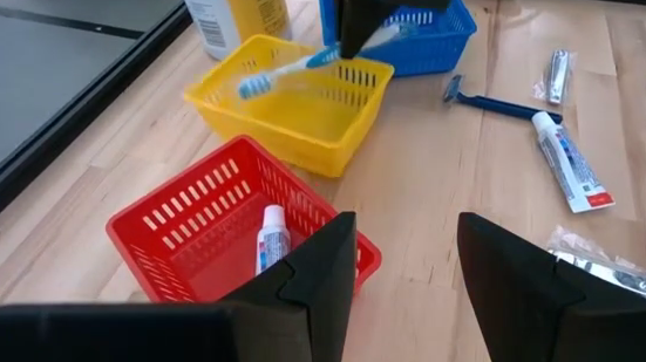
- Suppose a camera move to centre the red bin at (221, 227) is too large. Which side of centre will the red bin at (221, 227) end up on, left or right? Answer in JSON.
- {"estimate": "right"}
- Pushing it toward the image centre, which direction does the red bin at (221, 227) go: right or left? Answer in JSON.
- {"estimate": "right"}
